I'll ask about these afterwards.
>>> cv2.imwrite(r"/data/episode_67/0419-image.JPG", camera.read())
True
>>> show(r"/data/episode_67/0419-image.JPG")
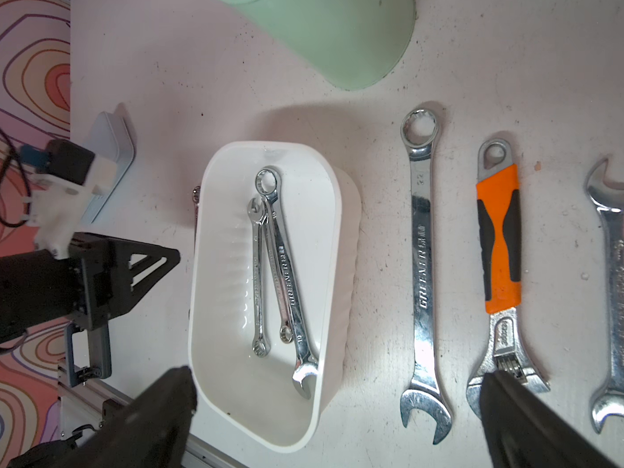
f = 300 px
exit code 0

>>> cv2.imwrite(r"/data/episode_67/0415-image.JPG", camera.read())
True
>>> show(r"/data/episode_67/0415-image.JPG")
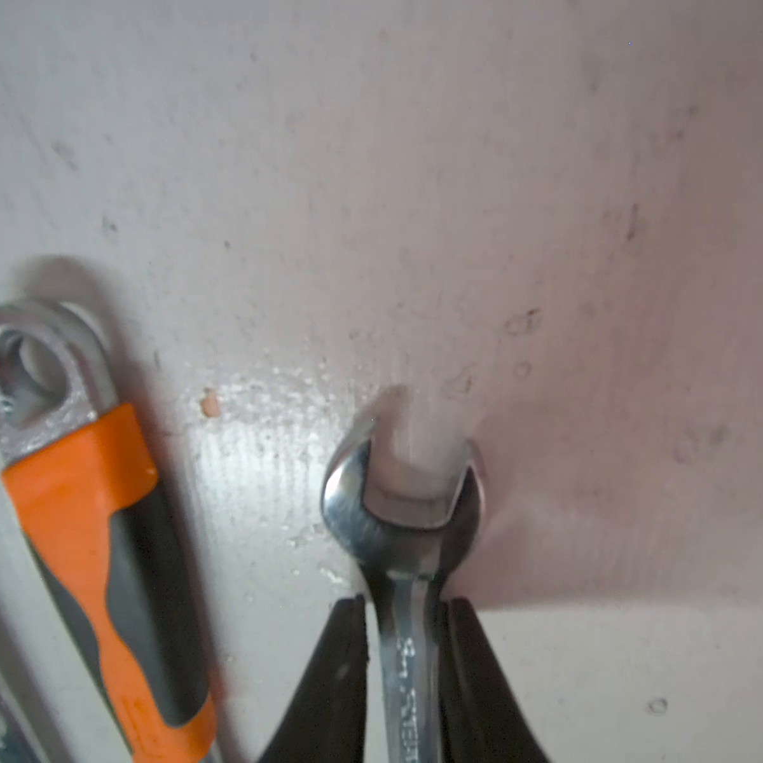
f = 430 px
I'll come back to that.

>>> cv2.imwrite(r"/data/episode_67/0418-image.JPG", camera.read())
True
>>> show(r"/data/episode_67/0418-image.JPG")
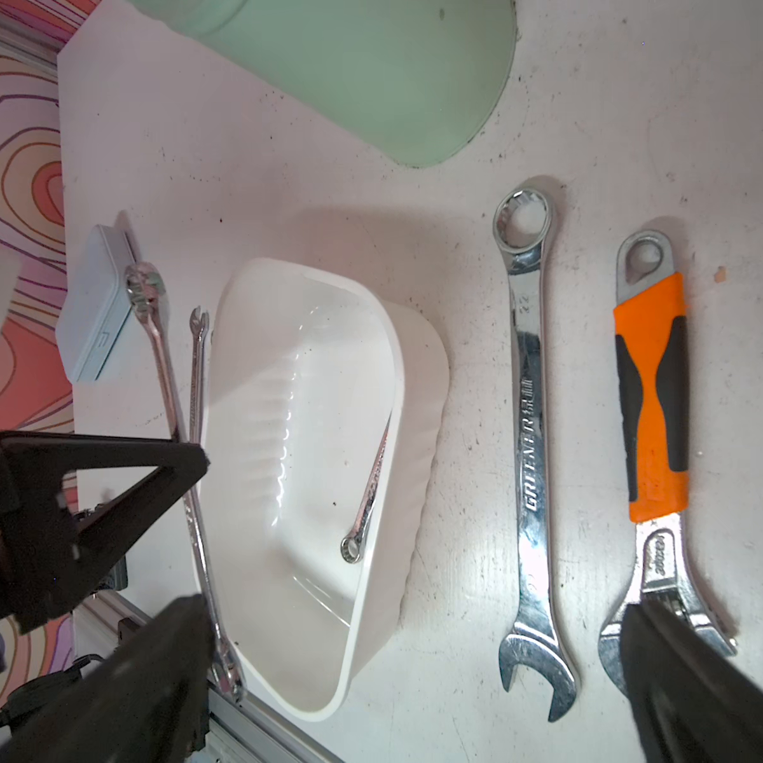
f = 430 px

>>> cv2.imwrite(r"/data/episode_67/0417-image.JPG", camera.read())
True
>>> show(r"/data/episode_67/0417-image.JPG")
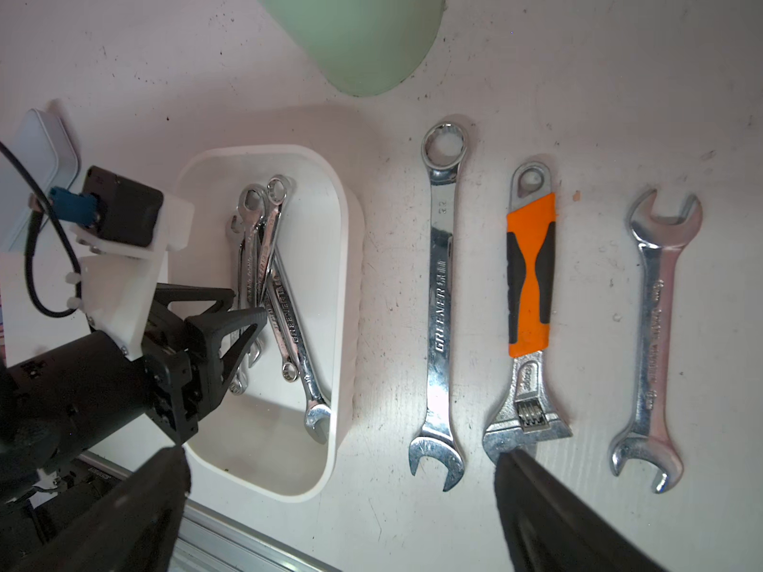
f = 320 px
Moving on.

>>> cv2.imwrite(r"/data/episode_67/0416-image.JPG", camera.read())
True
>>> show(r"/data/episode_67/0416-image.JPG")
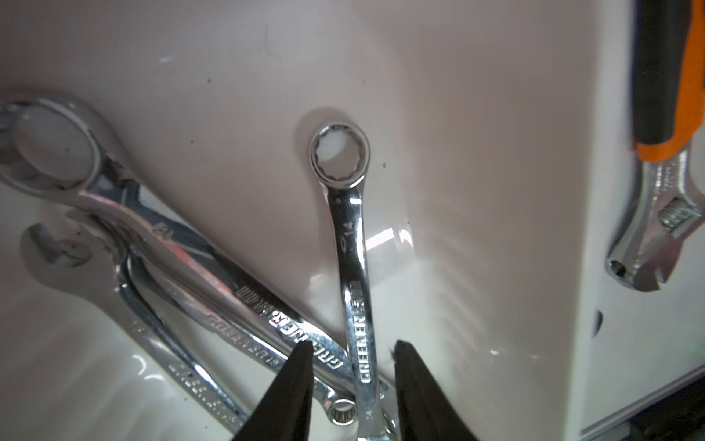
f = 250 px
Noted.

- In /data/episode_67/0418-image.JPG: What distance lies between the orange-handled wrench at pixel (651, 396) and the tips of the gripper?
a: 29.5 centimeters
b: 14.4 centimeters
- b
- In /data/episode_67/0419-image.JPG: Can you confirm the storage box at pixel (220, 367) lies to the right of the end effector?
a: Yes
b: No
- b
